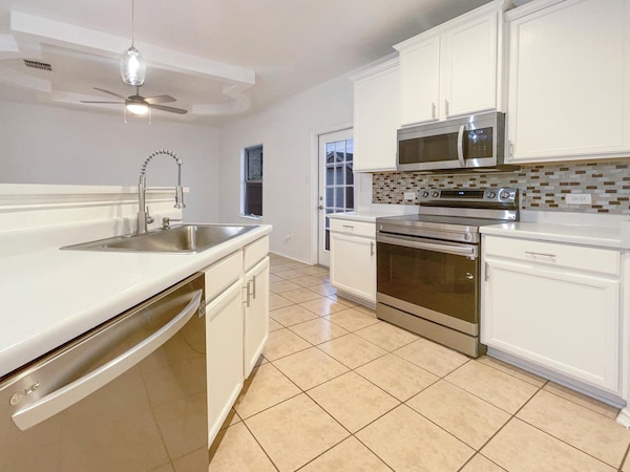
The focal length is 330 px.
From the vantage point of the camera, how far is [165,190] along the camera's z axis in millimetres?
2172

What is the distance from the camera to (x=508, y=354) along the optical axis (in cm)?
209

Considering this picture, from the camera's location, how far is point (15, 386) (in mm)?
471

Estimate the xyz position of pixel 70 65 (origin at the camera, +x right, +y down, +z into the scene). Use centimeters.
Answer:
(-294, -205, 402)

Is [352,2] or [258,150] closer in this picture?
[352,2]

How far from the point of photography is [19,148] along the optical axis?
18.2ft

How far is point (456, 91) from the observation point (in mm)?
2459

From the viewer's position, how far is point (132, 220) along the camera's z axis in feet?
5.73

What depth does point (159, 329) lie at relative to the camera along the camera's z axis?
0.82m

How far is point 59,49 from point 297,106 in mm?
2864

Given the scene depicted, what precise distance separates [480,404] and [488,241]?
93 cm

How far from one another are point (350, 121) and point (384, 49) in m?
0.82

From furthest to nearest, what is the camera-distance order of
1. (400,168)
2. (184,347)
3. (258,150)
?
(258,150)
(400,168)
(184,347)

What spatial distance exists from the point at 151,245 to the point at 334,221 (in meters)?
1.91

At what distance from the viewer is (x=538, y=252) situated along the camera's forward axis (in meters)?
1.83

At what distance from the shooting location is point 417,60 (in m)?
2.69

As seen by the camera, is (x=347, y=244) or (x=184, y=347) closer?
(x=184, y=347)

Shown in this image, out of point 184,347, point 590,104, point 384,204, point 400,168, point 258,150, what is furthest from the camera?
point 258,150

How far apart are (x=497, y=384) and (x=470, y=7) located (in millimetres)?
2850

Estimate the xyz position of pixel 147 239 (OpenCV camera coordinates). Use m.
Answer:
(-0.84, 0.02, 1.66)

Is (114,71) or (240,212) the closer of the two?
(114,71)

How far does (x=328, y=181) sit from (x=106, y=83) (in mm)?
3428

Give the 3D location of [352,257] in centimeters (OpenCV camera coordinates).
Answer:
(35, 20, 309)
